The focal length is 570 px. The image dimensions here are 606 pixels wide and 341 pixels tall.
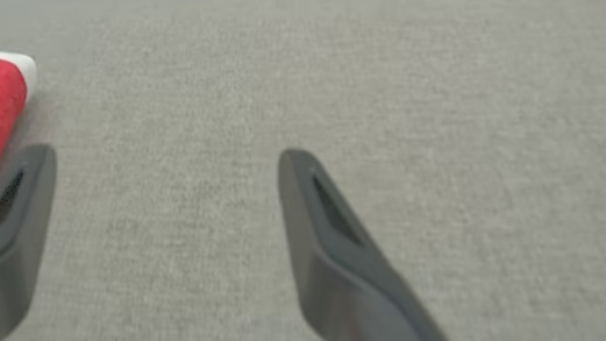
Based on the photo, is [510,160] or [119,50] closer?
[510,160]

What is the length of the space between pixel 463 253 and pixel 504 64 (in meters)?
0.11

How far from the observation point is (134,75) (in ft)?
0.92

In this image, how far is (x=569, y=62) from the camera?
268mm

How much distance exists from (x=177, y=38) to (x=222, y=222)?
0.15 metres

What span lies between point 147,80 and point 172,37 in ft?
0.16

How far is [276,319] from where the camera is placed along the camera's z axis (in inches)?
6.83

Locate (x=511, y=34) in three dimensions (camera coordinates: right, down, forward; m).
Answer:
(0.095, -0.065, 0.291)

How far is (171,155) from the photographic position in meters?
0.23

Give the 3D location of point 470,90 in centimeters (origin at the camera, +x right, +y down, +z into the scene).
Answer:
(6.7, -3.4, 25.4)

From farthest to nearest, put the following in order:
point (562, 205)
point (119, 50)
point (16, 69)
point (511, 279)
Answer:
point (119, 50) → point (16, 69) → point (562, 205) → point (511, 279)

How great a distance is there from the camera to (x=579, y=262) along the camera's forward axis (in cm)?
18.9

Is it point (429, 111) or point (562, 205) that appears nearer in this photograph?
point (562, 205)

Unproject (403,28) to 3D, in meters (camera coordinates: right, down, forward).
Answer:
(0.049, -0.072, 0.303)

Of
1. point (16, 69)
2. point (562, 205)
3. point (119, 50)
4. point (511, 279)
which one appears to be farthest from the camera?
point (119, 50)

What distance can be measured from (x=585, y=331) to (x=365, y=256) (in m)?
0.11

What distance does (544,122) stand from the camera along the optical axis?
0.24m

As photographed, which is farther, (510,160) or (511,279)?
(510,160)

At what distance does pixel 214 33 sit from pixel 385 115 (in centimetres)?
11.9

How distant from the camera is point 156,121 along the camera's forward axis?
0.809 feet

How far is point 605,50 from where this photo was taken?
0.28 meters

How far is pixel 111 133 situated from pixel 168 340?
109 millimetres

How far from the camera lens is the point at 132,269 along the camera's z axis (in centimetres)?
18.7
